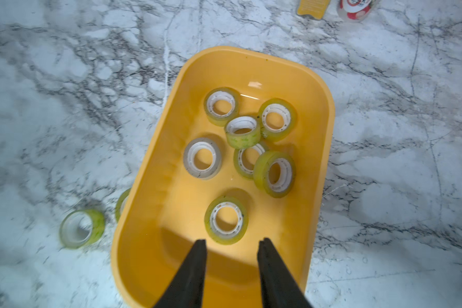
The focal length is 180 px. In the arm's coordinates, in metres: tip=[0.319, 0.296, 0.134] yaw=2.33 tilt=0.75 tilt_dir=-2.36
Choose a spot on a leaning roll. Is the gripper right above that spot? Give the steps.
Leaning roll: at (275, 172)
Going straight down, the gripper lands at: (236, 230)
Offset right in the picture ≈ 0.049 m
Offset up in the picture ≈ 0.061 m
Picture right, in the arm's axes = (cos(yaw), sin(yaw)) = (cos(2.33), sin(2.33)) = (-0.688, 0.725)
Picture up, in the arm's axes = (-sin(yaw), cos(yaw)) = (-0.725, -0.688)
Move = offset right × picture right + offset up × picture up = 0.049 × (-0.688, 0.725) + 0.061 × (-0.725, -0.688) = (-0.078, -0.006) m
Goal = tip + move = (0.319, 0.296) + (-0.078, -0.006) = (0.241, 0.290) m
Distance to move = √((-0.078)² + (-0.006)²) = 0.078 m
Lined up (within 0.02 m)? 0.078 ≥ 0.02, so no
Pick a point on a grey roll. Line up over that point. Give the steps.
Grey roll: at (202, 158)
Going straight down, the gripper lands at: (236, 230)
Offset right in the picture ≈ -0.045 m
Offset up in the picture ≈ 0.079 m
Picture right, in the arm's axes = (cos(yaw), sin(yaw)) = (cos(2.33), sin(2.33)) = (-0.688, 0.725)
Picture up, in the arm's axes = (-sin(yaw), cos(yaw)) = (-0.725, -0.688)
Move = offset right × picture right + offset up × picture up = -0.045 × (-0.688, 0.725) + 0.079 × (-0.725, -0.688) = (-0.026, -0.087) m
Goal = tip + move = (0.319, 0.296) + (-0.026, -0.087) = (0.293, 0.209) m
Distance to move = √((-0.026)² + (-0.087)²) = 0.091 m
Already lined up (within 0.02 m)? 0.091 ≥ 0.02, so no
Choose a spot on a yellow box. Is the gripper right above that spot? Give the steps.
Yellow box: at (156, 216)
Going straight down, the gripper lands at: (236, 230)
Offset right in the picture ≈ -0.094 m
Offset up in the picture ≈ 0.013 m
Picture right, in the arm's axes = (cos(yaw), sin(yaw)) = (cos(2.33), sin(2.33)) = (-0.688, 0.725)
Picture up, in the arm's axes = (-sin(yaw), cos(yaw)) = (-0.725, -0.688)
Move = offset right × picture right + offset up × picture up = -0.094 × (-0.688, 0.725) + 0.013 × (-0.725, -0.688) = (0.055, -0.077) m
Goal = tip + move = (0.319, 0.296) + (0.055, -0.077) = (0.374, 0.219) m
Distance to move = √(0.055² + (-0.077)²) = 0.095 m
Lined up (within 0.02 m)? 0.095 ≥ 0.02, so no
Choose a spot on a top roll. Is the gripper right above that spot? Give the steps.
Top roll: at (243, 132)
Going straight down, the gripper lands at: (236, 230)
Offset right in the picture ≈ 0.008 m
Offset up in the picture ≈ 0.107 m
Picture right, in the arm's axes = (cos(yaw), sin(yaw)) = (cos(2.33), sin(2.33)) = (-0.688, 0.725)
Picture up, in the arm's axes = (-sin(yaw), cos(yaw)) = (-0.725, -0.688)
Move = offset right × picture right + offset up × picture up = 0.008 × (-0.688, 0.725) + 0.107 × (-0.725, -0.688) = (-0.083, -0.068) m
Goal = tip + move = (0.319, 0.296) + (-0.083, -0.068) = (0.236, 0.228) m
Distance to move = √((-0.083)² + (-0.068)²) = 0.107 m
Lined up (within 0.02 m)? 0.107 ≥ 0.02, so no
